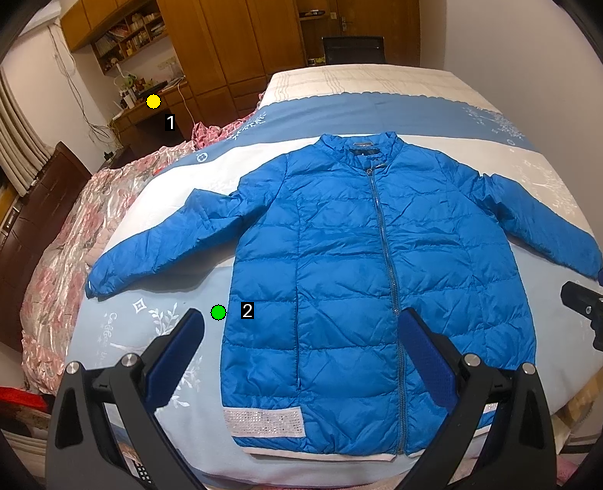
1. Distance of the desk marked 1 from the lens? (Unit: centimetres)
167.7 centimetres.
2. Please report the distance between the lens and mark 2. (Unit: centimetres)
33.4 centimetres.
